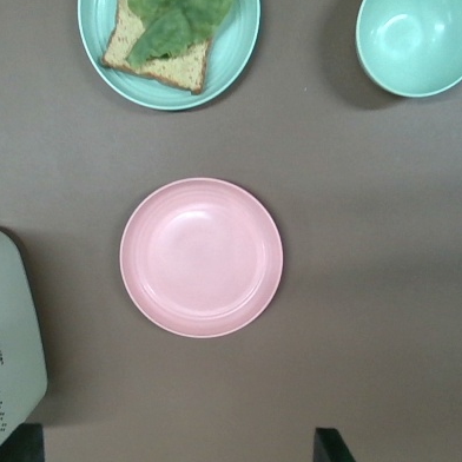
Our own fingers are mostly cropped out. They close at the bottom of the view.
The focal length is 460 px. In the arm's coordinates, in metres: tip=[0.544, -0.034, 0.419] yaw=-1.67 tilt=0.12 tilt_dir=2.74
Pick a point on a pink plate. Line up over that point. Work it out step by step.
Pink plate: pixel (199, 257)
Where the gripper would land: (212, 261)
Offset right in the image ≈ -0.017 m
Offset up in the image ≈ 0.005 m
Image right, in the arm's axes = (cos(yaw), sin(yaw)) = (cos(-1.67), sin(-1.67)) = (-0.099, -0.995)
Image up, in the arm's axes = (-sin(yaw), cos(yaw)) = (0.995, -0.099)
Move = offset right × image right + offset up × image up = -0.017 × (-0.099, -0.995) + 0.005 × (0.995, -0.099) = (0.007, 0.016) m
New position = tip + move = (0.544, -0.034) + (0.007, 0.016) = (0.551, -0.018) m
Length of the move = √(0.007² + 0.016²) = 0.017 m
Already lined up (within 0.02 m)? 0.017 < 0.02, so yes
